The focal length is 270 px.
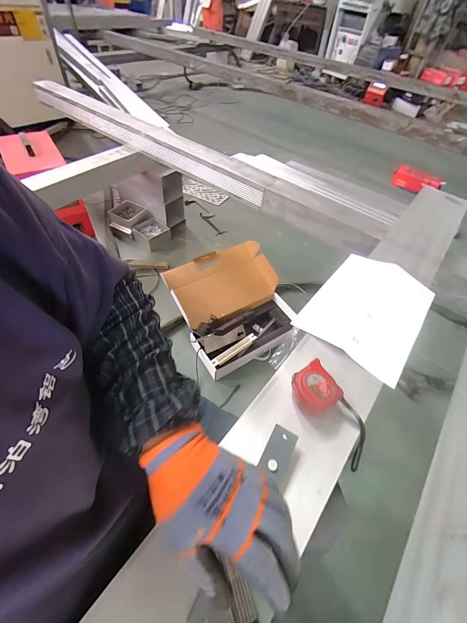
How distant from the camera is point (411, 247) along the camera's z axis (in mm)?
697

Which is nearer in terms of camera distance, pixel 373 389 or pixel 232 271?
pixel 373 389

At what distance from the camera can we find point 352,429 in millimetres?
417

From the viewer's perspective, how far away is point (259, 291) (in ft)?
4.03

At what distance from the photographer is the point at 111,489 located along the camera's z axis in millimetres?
283

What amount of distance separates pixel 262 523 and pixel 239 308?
0.97 meters

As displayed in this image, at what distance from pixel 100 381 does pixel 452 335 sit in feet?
5.19

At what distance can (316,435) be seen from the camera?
40.8 cm

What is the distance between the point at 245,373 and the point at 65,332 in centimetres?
93.8

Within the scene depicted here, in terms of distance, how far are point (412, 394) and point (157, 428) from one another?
1142 mm

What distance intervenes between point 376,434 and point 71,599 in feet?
3.11

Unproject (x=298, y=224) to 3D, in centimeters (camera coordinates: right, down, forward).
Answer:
(23.3, -31.4, 96.4)

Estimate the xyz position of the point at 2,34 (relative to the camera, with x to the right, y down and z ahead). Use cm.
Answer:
(-146.4, -176.5, 165.9)

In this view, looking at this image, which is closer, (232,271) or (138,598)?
(138,598)

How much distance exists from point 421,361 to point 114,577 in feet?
4.13

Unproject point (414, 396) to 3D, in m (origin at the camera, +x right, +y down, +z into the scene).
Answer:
(0.709, 0.327, 1.082)

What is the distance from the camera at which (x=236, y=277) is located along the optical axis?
1.23m

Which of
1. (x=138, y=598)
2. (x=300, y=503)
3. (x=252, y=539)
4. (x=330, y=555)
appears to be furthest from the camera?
(x=330, y=555)

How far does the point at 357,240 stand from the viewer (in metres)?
0.88

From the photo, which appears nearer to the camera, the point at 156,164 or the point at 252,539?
the point at 252,539

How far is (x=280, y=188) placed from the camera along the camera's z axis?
37.54 inches

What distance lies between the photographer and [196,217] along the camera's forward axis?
1.69 meters

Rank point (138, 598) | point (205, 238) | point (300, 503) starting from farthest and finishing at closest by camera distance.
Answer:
point (205, 238) → point (300, 503) → point (138, 598)
